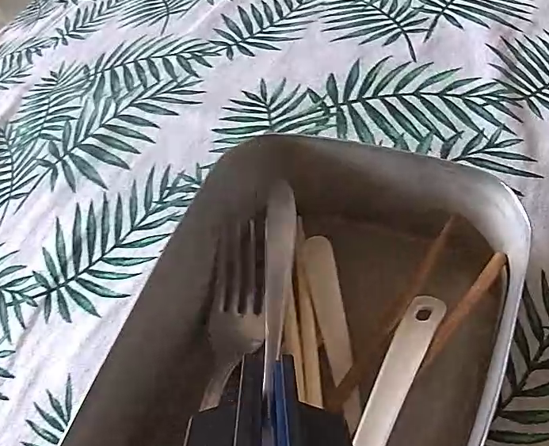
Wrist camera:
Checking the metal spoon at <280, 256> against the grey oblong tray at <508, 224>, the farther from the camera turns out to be the metal spoon.
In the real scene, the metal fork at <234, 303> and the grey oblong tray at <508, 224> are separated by 114 mm, point to point.
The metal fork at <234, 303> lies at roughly 203 mm from the camera.
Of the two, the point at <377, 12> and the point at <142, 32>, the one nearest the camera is the point at <377, 12>.
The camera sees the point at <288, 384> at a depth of 108 mm.
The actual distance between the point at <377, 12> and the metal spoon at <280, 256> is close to 222 mm.
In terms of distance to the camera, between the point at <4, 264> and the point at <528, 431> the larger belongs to the point at <4, 264>.
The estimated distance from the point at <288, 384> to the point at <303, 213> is 115 mm.
